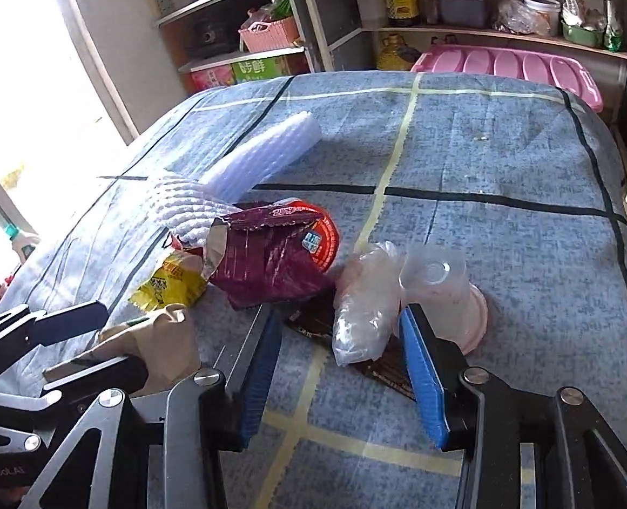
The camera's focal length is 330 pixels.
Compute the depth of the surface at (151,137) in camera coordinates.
roughly 0.428 m
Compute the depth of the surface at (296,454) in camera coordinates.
roughly 0.129 m
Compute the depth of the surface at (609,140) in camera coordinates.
roughly 0.255 m
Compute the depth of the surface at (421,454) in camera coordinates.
roughly 0.113 m
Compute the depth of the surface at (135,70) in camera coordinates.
roughly 1.066 m
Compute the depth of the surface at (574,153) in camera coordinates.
roughly 0.186 m
